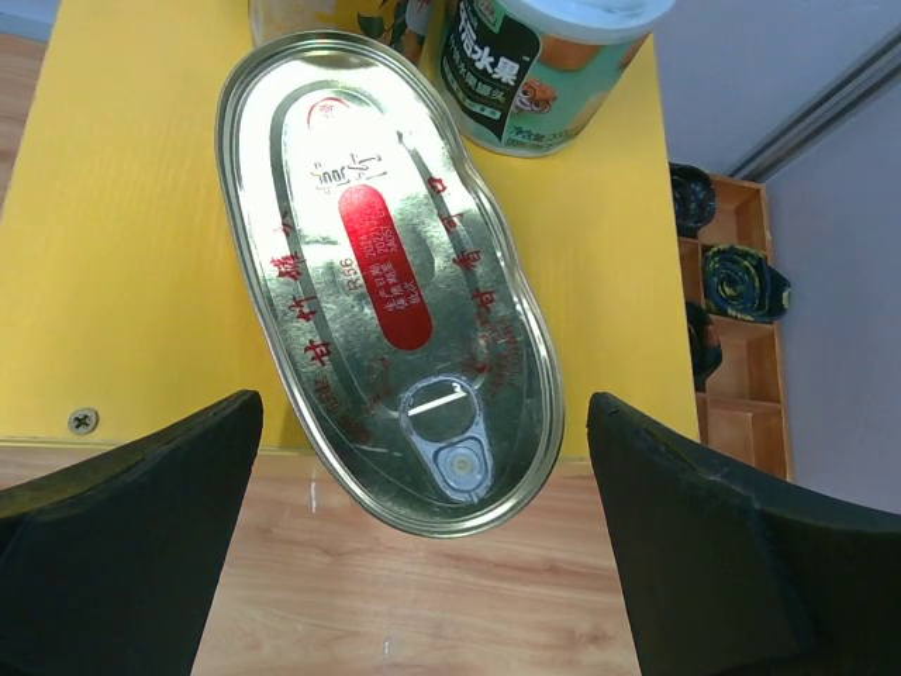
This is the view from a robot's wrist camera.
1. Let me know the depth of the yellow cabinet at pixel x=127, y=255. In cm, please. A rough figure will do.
About 18 cm.
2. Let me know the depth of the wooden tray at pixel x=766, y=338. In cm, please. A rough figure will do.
About 57 cm.
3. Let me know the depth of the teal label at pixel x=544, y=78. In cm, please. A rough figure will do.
About 17 cm.
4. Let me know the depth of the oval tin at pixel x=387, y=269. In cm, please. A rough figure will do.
About 15 cm.
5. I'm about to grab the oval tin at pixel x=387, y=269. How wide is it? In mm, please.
70 mm, roughly.
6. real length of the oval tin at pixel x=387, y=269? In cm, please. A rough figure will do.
Best guess, 14 cm.
